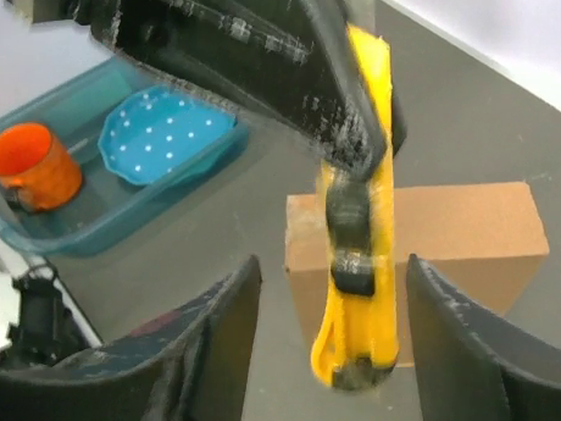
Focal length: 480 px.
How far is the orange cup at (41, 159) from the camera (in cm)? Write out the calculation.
Actual span ≈ 8.5 cm
Edges: (10, 191), (59, 142)
Span in the image = √((59 − 10)² + (191 − 142)²) = 69 px
Distance = focal length × actual span / span in the image = 480 × 8.5 / 69 = 59.1 cm
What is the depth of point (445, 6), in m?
0.85
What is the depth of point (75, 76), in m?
0.68
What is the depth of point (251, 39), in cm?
12.6
